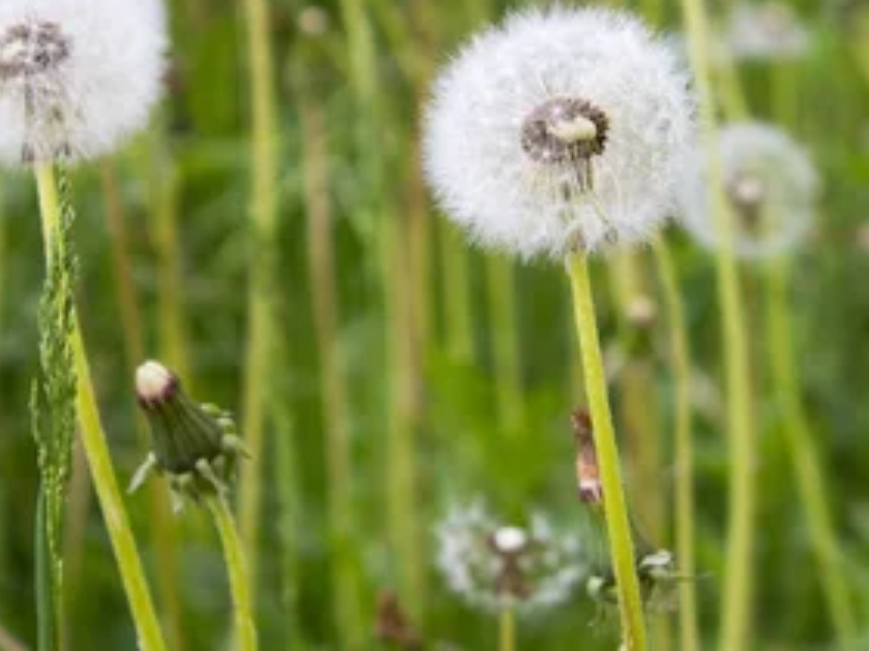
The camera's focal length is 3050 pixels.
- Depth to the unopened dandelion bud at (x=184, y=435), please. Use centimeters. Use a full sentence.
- The estimated depth of the unopened dandelion bud at (x=184, y=435) from the camera is 49.2 cm.
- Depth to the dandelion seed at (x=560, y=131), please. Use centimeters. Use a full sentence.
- The estimated depth of the dandelion seed at (x=560, y=131) from the camera is 47.0 cm.
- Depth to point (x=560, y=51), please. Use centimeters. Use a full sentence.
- The estimated depth of point (x=560, y=51) from the camera is 49.6 cm.
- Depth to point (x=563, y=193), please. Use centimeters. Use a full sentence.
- The estimated depth of point (x=563, y=193) from the camera is 48.1 cm.
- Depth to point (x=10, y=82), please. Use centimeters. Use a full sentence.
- The estimated depth of point (x=10, y=82) from the camera is 51.2 cm.
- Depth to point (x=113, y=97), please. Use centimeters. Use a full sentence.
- The estimated depth of point (x=113, y=97) from the camera is 52.1 cm.
